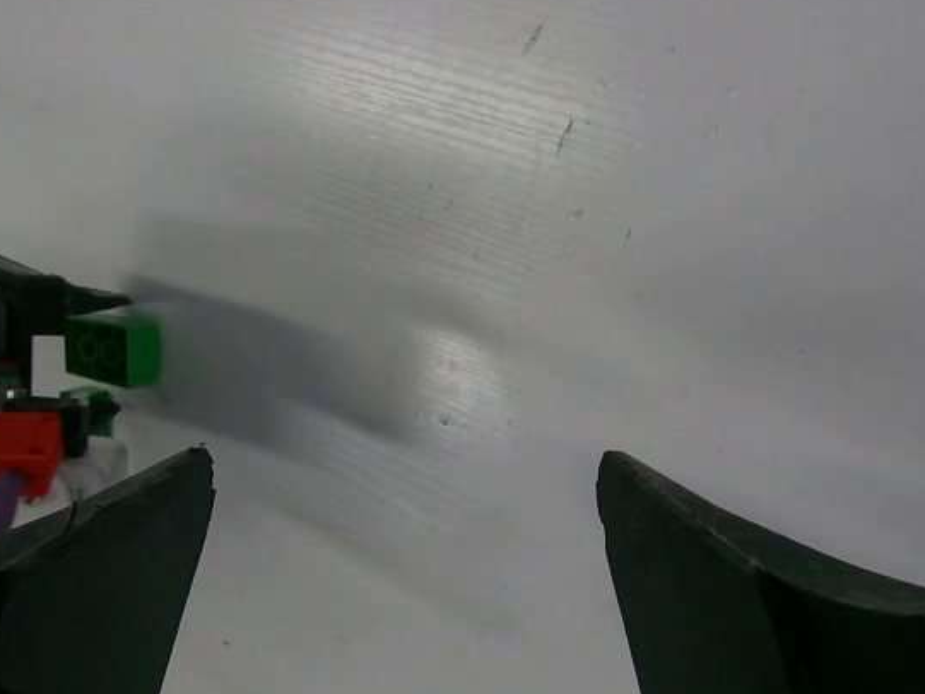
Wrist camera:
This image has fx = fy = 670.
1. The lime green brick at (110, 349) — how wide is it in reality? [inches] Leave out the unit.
1.4
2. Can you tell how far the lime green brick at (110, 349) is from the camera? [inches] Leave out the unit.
13.5
